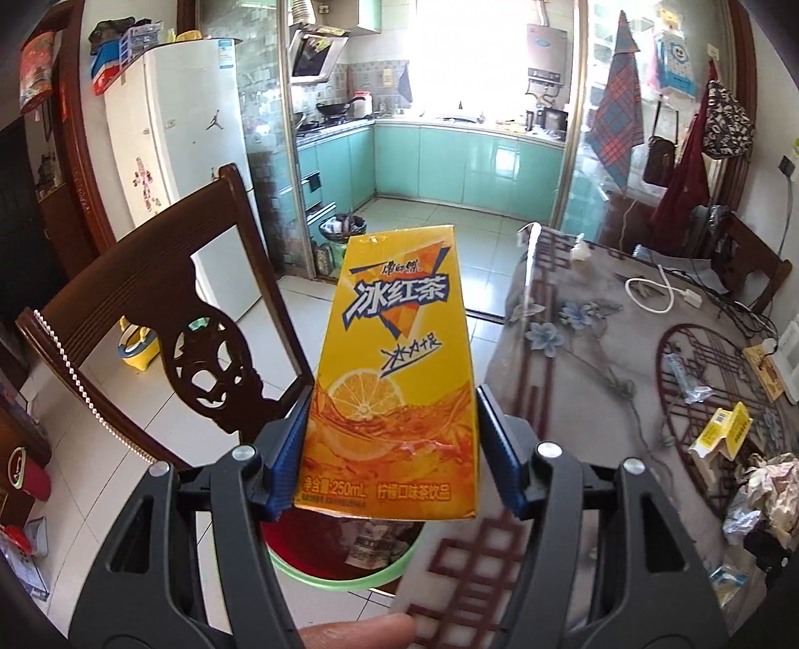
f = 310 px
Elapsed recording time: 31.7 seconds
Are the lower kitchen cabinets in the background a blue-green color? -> Yes, they are blue-green.
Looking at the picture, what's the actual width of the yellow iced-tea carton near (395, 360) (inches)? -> 2.1 in
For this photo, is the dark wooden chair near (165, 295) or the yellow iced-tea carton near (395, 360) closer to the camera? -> The yellow iced-tea carton
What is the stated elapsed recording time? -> 31.7 seconds
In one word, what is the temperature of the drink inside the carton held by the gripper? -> Unknown
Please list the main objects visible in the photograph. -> Drink carton, gripper, chairs, table, refrigerator, kitchen cabinets, white cable, hanging bags
